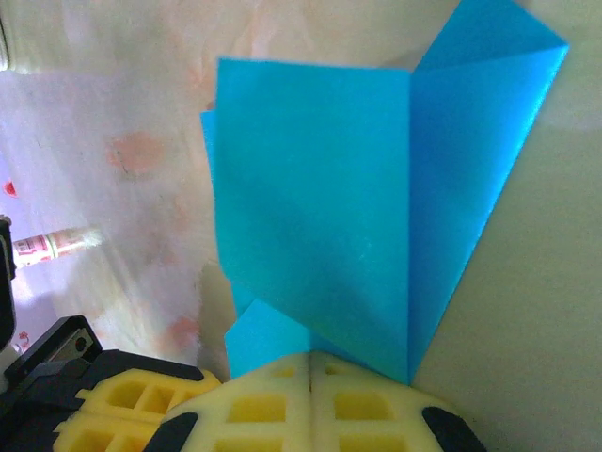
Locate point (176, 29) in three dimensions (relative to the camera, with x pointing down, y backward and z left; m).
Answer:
(-0.055, -0.101, 0.035)

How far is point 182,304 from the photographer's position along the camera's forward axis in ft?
0.509

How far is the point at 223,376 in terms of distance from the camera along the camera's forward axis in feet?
0.470

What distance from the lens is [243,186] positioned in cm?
9.0

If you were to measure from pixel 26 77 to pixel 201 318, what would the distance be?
243 mm

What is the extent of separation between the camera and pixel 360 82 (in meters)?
0.060

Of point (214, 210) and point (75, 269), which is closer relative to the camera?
point (214, 210)

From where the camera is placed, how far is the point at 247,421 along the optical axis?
0.073 meters

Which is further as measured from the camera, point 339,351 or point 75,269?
point 75,269

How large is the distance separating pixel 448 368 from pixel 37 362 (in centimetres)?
15.5

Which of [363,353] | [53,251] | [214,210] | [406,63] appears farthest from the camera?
[53,251]

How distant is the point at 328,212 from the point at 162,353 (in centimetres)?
16.4

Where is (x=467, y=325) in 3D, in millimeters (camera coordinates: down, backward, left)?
(16, -61, -27)

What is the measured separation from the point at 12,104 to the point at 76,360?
31.8cm

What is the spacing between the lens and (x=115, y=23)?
0.128 metres

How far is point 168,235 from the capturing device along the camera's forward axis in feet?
0.476

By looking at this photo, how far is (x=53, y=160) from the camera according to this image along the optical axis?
0.893 feet

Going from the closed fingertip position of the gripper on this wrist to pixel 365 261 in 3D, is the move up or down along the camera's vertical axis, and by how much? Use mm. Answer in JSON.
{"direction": "up", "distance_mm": 30}

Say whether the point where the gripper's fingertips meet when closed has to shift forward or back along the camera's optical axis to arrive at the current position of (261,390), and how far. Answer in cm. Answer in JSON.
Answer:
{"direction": "back", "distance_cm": 2.1}

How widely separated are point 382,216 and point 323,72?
0.027m

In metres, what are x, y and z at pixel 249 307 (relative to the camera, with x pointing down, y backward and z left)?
(0.024, -0.109, 0.016)

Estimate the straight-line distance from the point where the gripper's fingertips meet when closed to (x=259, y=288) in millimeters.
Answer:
25

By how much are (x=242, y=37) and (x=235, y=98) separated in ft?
0.049

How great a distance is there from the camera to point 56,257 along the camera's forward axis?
1.288 feet

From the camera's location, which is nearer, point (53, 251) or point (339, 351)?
point (339, 351)

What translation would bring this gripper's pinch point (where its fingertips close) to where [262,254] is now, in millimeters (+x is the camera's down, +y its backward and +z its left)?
(-29, -1, 12)

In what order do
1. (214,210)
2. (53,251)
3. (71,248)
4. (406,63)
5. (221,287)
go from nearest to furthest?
(406,63) → (214,210) → (221,287) → (71,248) → (53,251)
